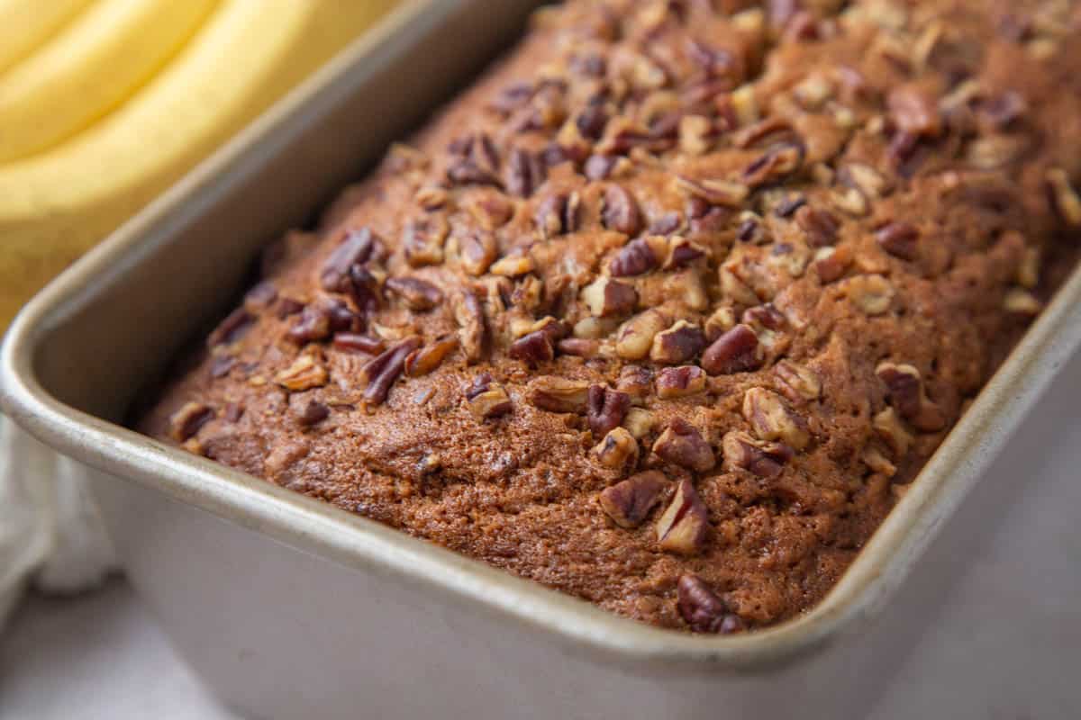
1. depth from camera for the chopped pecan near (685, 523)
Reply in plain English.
The chopped pecan near (685, 523) sits about 234 mm away.
